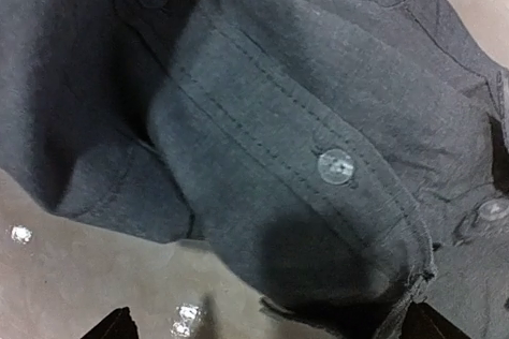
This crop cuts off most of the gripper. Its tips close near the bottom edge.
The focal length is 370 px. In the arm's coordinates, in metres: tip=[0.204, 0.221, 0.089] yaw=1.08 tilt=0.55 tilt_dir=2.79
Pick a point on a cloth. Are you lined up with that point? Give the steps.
Cloth: at (227, 65)
Where the gripper would land: (278, 293)
Error right in the image ≈ -0.013 m
Error up in the image ≈ 0.079 m
Image right, in the arm's axes = (cos(yaw), sin(yaw)) = (cos(1.08), sin(1.08)) = (0.471, 0.882)
Image up, in the arm's axes = (-sin(yaw), cos(yaw)) = (-0.882, 0.471)
Move = error right × image right + error up × image up = -0.013 × (0.471, 0.882) + 0.079 × (-0.882, 0.471) = (-0.076, 0.026) m
Goal = tip + move = (0.204, 0.221) + (-0.076, 0.026) = (0.128, 0.247) m
Length of the move = √((-0.076)² + 0.026²) = 0.080 m
Lined up (within 0.02 m)? 0.080 ≥ 0.02, so no
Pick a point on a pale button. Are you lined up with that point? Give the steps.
Pale button: at (496, 208)
Where the gripper would land: (278, 293)
Error right in the image ≈ 0.105 m
Error up in the image ≈ 0.024 m
Image right, in the arm's axes = (cos(yaw), sin(yaw)) = (cos(1.08), sin(1.08)) = (0.471, 0.882)
Image up, in the arm's axes = (-sin(yaw), cos(yaw)) = (-0.882, 0.471)
Move = error right × image right + error up × image up = 0.105 × (0.471, 0.882) + 0.024 × (-0.882, 0.471) = (0.028, 0.104) m
Goal = tip + move = (0.204, 0.221) + (0.028, 0.104) = (0.232, 0.325) m
Length of the move = √(0.028² + 0.104²) = 0.108 m
Lined up (within 0.02 m)? 0.108 ≥ 0.02, so no
